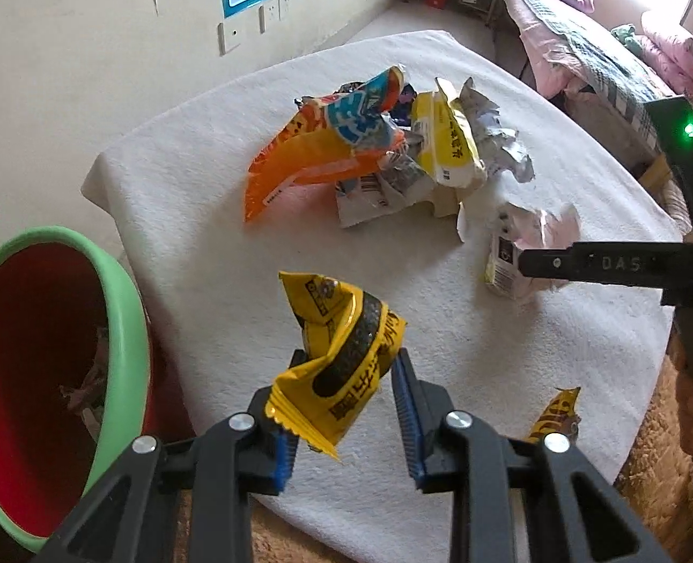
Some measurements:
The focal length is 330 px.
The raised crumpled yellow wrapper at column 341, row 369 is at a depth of 0.090 m.
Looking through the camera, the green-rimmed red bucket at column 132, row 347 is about 0.151 m away.
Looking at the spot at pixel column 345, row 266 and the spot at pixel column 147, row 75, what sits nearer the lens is the spot at pixel column 345, row 266.
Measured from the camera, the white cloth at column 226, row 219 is 0.226 m away.
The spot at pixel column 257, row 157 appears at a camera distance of 0.224 m.
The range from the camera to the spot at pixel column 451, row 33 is 1.483 m.
